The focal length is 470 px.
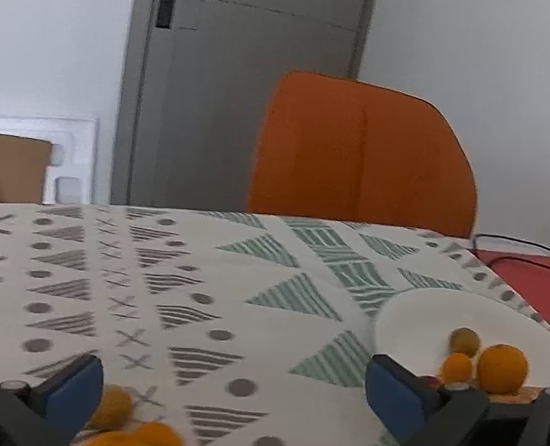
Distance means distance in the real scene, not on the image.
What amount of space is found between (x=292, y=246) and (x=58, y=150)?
131.7 cm

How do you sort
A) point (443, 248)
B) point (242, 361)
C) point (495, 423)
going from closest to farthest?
point (495, 423), point (242, 361), point (443, 248)

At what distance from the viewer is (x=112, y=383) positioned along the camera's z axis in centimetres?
25.2

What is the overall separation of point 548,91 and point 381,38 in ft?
2.68

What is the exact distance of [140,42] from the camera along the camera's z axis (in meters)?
1.47

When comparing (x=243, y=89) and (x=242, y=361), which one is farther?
(x=243, y=89)

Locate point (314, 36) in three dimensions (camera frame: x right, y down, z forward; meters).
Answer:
(0.155, -0.705, 1.663)

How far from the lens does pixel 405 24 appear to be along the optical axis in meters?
1.49

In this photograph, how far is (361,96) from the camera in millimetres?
858

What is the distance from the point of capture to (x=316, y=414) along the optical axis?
272 mm

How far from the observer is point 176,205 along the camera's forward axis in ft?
5.74

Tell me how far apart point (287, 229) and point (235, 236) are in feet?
0.23

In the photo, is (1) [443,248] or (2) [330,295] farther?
(1) [443,248]

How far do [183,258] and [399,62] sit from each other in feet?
4.51

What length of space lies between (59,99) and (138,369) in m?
1.45

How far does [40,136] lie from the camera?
1.46m

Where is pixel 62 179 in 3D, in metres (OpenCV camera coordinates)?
(-0.754, -0.163, 1.544)

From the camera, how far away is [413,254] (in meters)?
0.53

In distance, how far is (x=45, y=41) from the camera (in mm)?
1358

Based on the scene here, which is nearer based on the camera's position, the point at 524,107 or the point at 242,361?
the point at 242,361

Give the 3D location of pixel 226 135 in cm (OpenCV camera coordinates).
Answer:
(-17.7, -32.7, 171.0)

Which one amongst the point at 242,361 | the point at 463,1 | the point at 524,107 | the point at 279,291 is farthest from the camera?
the point at 463,1

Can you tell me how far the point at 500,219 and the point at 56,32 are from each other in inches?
58.22
